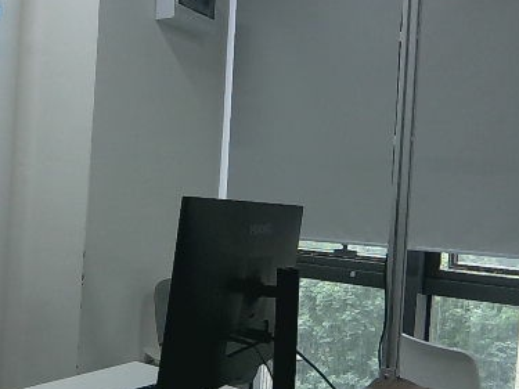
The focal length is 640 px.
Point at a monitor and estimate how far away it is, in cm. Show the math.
Pixel: (233, 302)
Opposite edges: (226, 383), (249, 201)
Size in the image = sqrt((249 - 226)**2 + (383 - 201)**2) = 183 px
Physical size ~ 31.5 cm
Depth = focal length * physical size / size in the image = 640 * 31.5 / 183 = 110.2 cm
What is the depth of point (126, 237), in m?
2.433
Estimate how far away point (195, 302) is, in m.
0.963
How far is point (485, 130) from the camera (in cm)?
242.5
